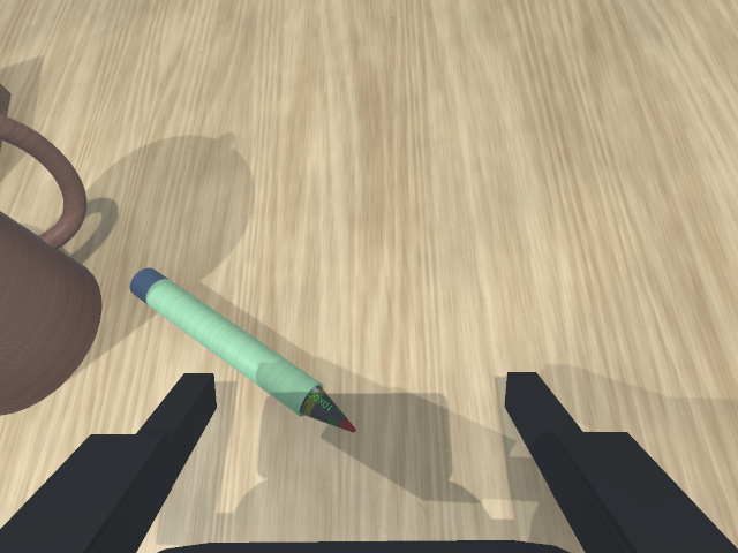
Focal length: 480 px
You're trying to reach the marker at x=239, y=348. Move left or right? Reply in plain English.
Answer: Left, judging by the image.
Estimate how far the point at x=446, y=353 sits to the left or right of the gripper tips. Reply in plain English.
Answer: Close to 37 mm to the right.
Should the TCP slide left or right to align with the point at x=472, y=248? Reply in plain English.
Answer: Right, no doubt.
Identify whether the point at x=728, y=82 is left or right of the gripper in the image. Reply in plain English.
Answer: Easy: right.
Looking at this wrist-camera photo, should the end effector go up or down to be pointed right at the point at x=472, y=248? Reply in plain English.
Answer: The gripper should go up.
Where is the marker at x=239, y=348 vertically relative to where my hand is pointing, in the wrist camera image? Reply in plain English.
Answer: 5 mm up in the tool frame.
